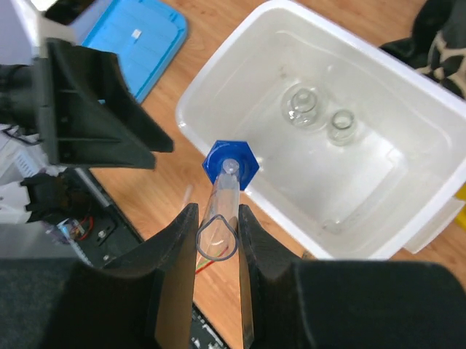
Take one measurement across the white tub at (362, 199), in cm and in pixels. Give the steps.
Physical size ≈ 35.6 cm
Edge pixels: (226, 41), (444, 225)
Apparent size = sqrt((444 - 226)^2 + (225 - 41)^2) = 285 px
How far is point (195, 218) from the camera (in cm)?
12.7
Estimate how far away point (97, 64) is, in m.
0.274
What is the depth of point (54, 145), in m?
0.231
